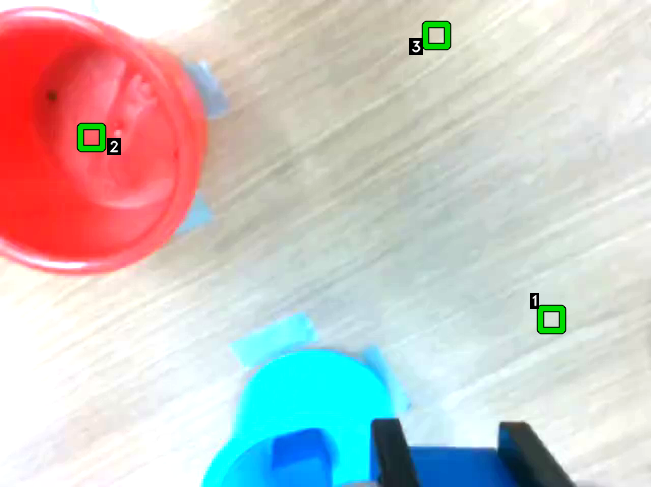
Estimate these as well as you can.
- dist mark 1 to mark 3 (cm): 15.6
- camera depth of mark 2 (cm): 28.5
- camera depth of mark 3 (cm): 27.6
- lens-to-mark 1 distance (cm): 32.4
